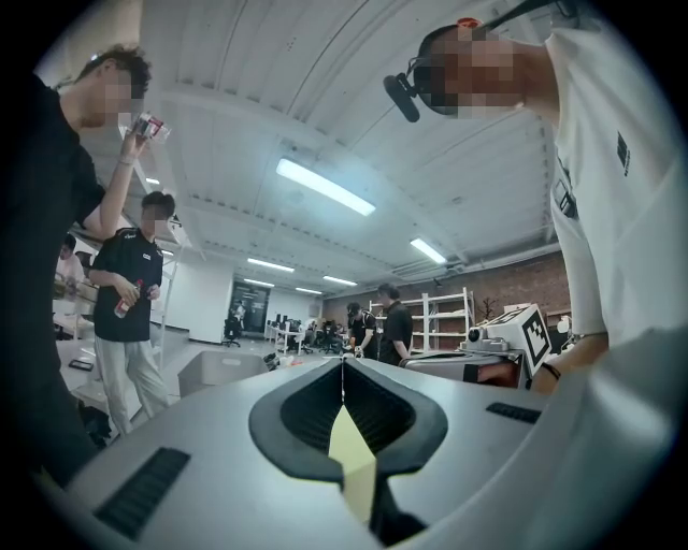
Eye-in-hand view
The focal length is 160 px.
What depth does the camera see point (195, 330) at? 4.326 m
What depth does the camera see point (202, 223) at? 3.037 m
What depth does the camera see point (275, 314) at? 5.756 m
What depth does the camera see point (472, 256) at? 3.541 m
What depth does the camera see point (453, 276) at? 4.046 m
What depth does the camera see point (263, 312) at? 5.873 m
